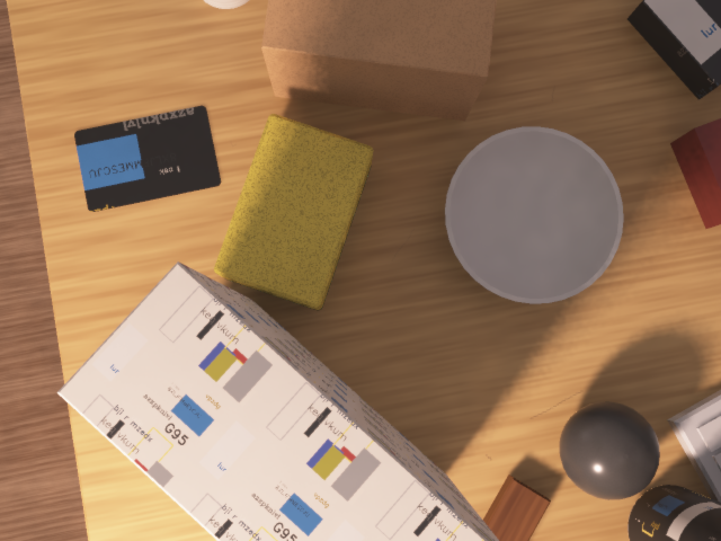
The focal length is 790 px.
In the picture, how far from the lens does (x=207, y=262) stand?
50.1cm

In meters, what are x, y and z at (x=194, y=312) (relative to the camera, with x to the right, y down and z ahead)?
(-0.058, 0.015, 0.277)

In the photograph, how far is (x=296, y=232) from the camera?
1.518 ft

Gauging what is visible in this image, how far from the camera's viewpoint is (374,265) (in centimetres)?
50.3

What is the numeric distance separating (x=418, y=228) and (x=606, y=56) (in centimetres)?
16.9

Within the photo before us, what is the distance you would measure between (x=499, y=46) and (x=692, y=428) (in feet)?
0.89

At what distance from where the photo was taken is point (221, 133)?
1.670 feet

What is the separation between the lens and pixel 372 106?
506mm

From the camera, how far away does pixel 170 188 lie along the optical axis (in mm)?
504

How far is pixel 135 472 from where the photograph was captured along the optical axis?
0.49m

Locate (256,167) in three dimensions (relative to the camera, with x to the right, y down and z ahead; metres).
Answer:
(-0.062, -0.061, 0.466)

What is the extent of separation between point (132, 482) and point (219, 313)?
0.26 metres

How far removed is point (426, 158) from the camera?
0.51 metres

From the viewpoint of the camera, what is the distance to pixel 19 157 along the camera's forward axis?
1255 millimetres

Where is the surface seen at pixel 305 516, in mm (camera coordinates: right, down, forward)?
(-19, 84, 271)
